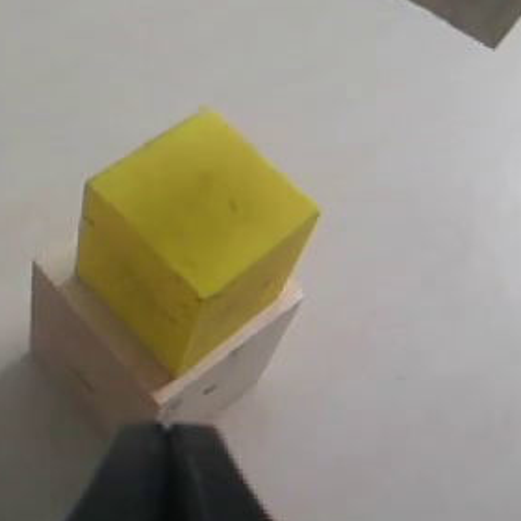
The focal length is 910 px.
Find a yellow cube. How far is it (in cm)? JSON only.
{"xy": [195, 230], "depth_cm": 30.7}
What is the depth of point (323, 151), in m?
0.521
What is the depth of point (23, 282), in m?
0.450
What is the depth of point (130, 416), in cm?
36.8
